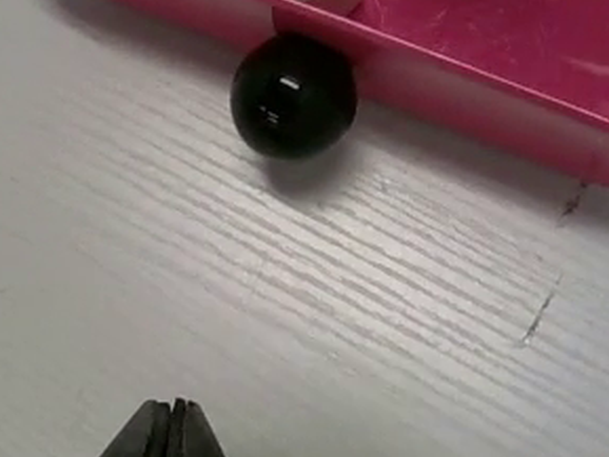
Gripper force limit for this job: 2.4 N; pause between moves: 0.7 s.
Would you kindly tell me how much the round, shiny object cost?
I'm sorry, but I can't tell its price from a photo.
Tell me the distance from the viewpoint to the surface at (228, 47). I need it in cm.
about 23.6 centimeters
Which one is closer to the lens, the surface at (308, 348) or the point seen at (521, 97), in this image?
the point seen at (521, 97)
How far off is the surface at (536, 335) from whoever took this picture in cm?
about 21.5 centimeters
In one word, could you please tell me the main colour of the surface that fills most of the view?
White
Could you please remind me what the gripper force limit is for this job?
The gripper force limit is 2.4 N.
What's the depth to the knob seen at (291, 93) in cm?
about 18.9 centimeters
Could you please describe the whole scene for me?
A glossy black ball, which looks like a knob, sits against the side of a bright pink, open-topped object at the top of the view. Below it is a pale surface with grain-like lines and a few dark marks on the right. The dark tips of a gripper show at the bottom left.
